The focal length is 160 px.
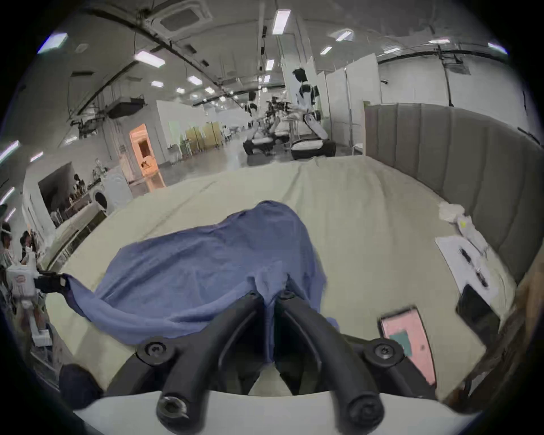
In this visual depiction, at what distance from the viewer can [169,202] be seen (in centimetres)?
72.4

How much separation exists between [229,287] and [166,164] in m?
7.66

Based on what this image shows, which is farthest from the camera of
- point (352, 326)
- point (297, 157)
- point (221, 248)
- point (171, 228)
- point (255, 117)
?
point (255, 117)

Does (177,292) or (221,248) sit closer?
(177,292)

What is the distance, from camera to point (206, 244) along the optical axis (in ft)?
1.25

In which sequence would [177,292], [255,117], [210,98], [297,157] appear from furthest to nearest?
[210,98]
[255,117]
[297,157]
[177,292]

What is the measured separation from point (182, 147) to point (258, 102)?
4.99 meters

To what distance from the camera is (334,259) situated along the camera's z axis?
0.30 metres

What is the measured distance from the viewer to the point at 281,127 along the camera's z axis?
14.863ft

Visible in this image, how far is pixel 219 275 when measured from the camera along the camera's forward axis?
0.996 ft

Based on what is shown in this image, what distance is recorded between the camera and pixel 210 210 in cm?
56.6

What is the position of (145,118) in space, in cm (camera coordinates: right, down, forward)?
(-549.5, -430.5, 462.5)

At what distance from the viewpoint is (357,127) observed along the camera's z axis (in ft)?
7.92

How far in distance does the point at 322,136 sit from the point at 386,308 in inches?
99.44

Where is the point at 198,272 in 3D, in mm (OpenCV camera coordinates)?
(-159, 117, 312)

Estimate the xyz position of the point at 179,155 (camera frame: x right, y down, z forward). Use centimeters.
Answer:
(-417.1, -279.2, 614.5)

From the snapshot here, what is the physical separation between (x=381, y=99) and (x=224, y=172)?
2.39 meters

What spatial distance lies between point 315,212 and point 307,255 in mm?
180

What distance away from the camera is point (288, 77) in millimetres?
4161

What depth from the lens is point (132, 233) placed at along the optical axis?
0.52 metres

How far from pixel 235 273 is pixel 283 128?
5154mm

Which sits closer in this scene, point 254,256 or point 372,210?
point 254,256
